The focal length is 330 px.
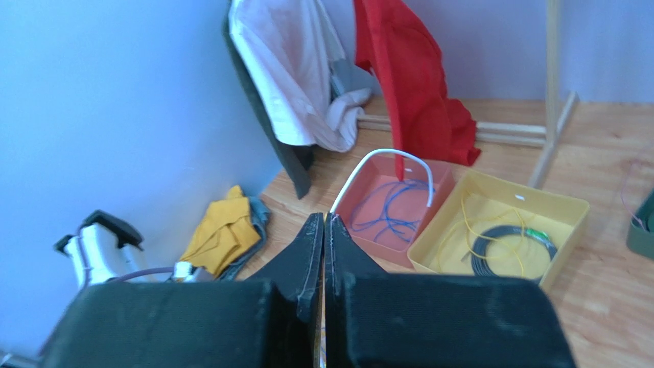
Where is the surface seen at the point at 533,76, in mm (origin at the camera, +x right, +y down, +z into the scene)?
(433, -219, 670)

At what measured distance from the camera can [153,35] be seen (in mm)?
717

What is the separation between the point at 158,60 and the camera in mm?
735

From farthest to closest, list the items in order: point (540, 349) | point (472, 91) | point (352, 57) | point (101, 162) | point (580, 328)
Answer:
point (352, 57) → point (472, 91) → point (101, 162) → point (580, 328) → point (540, 349)

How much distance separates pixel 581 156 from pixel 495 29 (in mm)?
289

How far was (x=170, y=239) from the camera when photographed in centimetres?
83.9

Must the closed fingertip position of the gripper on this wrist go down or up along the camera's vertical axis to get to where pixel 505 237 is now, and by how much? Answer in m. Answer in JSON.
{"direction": "down", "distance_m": 0.073}

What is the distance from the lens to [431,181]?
61.7cm

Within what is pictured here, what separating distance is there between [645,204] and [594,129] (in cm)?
21.9

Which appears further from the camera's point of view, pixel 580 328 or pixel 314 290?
pixel 580 328

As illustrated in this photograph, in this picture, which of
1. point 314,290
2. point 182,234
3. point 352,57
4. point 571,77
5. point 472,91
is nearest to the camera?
point 314,290

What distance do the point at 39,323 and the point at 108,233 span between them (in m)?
0.29

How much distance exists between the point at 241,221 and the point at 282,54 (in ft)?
1.24

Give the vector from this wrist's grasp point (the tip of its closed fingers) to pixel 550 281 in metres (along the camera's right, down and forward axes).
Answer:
(0.316, 0.120, 0.302)

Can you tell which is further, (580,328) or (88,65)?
(88,65)

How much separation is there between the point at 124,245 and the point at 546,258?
735 millimetres

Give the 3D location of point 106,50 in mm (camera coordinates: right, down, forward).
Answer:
(-441, -270, 665)

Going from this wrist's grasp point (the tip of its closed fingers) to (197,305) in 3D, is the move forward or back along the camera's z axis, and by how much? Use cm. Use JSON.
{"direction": "back", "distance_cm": 11.7}

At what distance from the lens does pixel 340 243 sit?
10.2 centimetres

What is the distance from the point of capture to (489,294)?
0.108 feet

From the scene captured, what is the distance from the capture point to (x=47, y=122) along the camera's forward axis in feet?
2.05

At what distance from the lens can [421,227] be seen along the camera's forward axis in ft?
1.84

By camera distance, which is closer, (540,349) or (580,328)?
(540,349)

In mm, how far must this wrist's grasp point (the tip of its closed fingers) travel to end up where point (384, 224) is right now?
537

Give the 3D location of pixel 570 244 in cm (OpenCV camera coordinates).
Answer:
(34.5, 8.5, 45.4)

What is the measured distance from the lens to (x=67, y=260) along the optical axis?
692 millimetres

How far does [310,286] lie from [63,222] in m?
0.81
